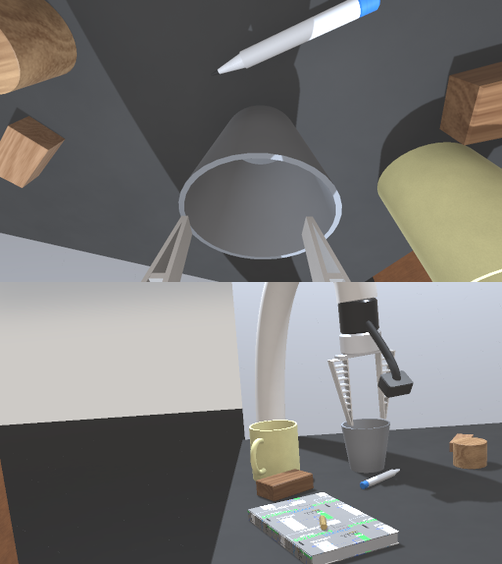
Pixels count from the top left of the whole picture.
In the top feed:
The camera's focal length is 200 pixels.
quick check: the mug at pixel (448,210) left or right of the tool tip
right

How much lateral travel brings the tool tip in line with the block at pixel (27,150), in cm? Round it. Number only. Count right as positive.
-20

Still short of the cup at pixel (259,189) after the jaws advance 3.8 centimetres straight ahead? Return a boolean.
True

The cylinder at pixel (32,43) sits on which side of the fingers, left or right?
left

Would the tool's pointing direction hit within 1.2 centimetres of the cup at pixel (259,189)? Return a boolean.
False

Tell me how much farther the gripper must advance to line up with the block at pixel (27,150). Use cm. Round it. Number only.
8

